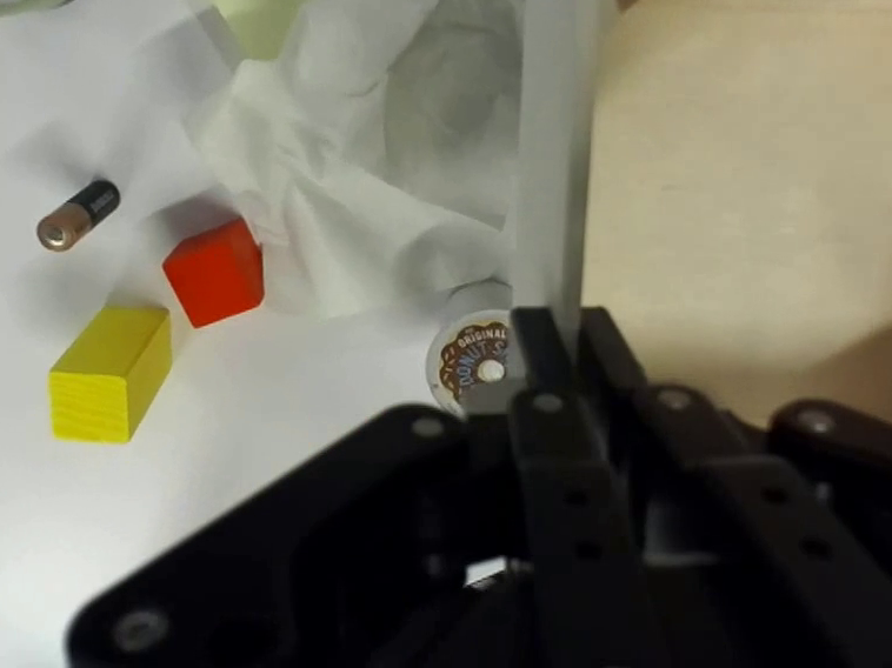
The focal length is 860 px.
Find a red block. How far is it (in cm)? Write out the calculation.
Pixel: (217, 273)
Edges: (175, 293), (261, 256)
Apparent span = √((261 − 175)² + (293 − 256)²) = 94 px
Real span ≈ 3.5 cm
Distance = focal length × real span / apparent span = 860 × 3.5 / 94 = 32.0 cm
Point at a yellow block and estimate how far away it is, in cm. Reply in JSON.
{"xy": [111, 374], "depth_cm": 30.2}
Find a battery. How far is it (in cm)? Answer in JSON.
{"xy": [79, 215], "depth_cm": 30.3}
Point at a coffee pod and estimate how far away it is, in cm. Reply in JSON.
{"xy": [467, 363], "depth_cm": 31.6}
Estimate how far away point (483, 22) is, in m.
0.293
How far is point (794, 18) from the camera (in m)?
0.199
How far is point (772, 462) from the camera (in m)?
0.104
